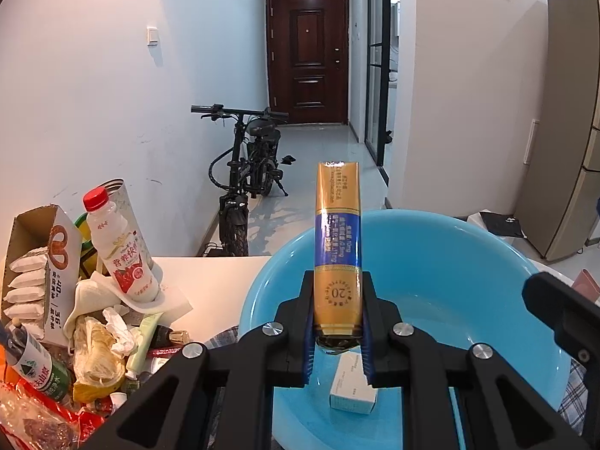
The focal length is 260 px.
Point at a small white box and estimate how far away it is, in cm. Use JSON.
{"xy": [352, 389], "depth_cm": 19.5}
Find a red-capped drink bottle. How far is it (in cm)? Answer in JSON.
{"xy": [120, 251], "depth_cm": 26.5}
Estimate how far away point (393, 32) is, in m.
1.906
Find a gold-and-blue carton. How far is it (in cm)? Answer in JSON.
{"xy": [338, 242], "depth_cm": 10.2}
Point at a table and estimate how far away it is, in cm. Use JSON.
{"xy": [215, 293], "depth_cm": 35.6}
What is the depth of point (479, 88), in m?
1.212
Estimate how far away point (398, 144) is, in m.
1.556
